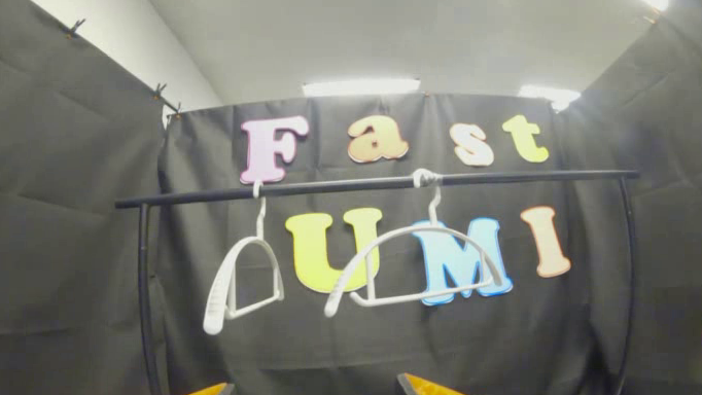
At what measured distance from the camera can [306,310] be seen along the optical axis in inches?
36.62

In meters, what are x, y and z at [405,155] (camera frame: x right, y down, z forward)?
(0.210, -0.182, 1.248)

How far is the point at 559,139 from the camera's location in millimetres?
1198

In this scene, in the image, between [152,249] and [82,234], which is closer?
[82,234]

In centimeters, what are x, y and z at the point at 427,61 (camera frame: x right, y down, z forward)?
(68.4, -131.3, 254.2)

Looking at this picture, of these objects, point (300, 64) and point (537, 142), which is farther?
point (300, 64)

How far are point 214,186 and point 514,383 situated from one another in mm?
1316

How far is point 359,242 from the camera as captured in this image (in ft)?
3.463

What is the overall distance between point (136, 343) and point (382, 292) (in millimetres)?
829

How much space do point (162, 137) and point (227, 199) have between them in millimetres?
1133

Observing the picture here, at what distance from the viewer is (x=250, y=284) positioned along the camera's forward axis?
3.243 ft

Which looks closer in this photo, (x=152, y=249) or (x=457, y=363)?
(x=457, y=363)

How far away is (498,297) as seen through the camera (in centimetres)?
89.8

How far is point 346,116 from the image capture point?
136.7 centimetres

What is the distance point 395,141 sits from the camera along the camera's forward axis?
4.226 feet

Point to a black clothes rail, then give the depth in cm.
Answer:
(378, 183), 47.1 cm

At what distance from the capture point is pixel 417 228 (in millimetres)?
406

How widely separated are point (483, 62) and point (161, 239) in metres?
2.687
